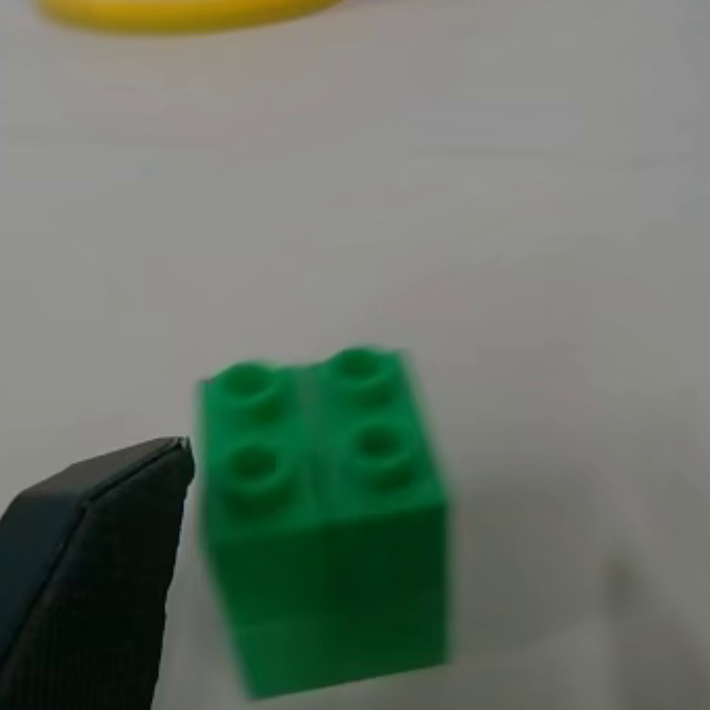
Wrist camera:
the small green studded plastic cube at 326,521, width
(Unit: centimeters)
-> 3.1 cm
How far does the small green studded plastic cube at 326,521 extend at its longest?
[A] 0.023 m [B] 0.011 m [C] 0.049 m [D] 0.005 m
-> C
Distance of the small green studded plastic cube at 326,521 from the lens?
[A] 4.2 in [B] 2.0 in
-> A
